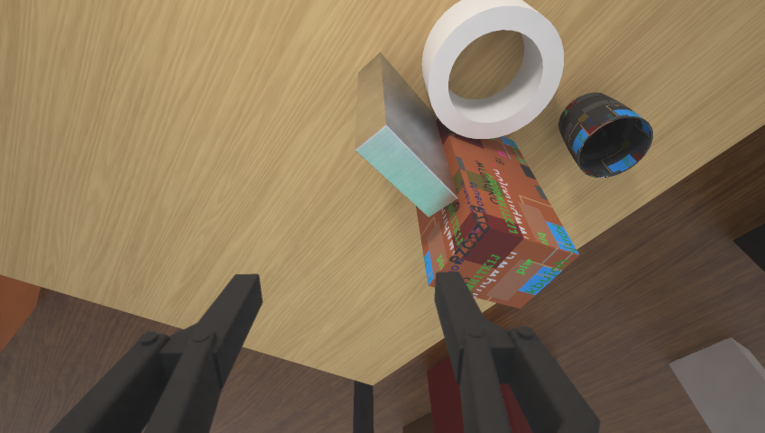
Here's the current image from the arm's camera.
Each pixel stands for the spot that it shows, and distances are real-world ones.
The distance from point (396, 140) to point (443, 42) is 4.0 inches.
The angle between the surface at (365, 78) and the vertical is 0°.
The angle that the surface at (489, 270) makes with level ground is 0°.
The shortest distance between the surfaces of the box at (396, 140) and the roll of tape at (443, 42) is 0.4 inches.
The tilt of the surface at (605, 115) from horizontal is 88°.
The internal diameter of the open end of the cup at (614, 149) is 2.4 inches.
